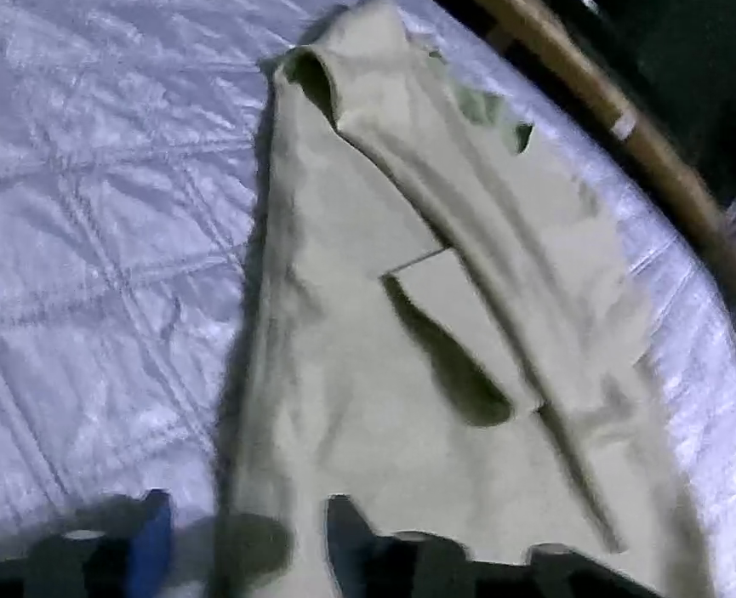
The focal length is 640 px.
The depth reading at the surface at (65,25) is 247 mm.
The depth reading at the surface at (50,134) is 206 mm.
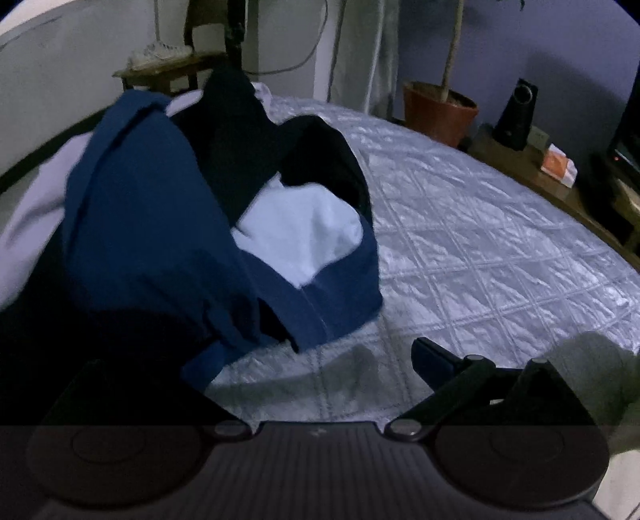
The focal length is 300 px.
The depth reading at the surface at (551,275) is 251 mm.
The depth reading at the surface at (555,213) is 337 mm.
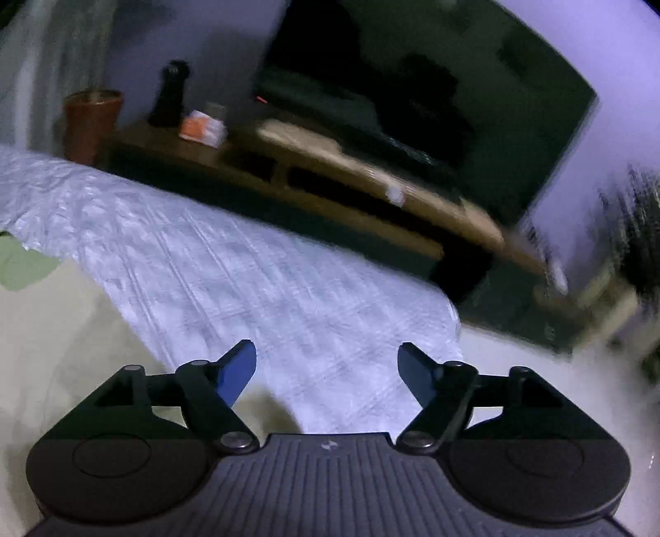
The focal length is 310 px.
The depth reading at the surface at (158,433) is 53 mm.
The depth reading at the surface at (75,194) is 285 mm.
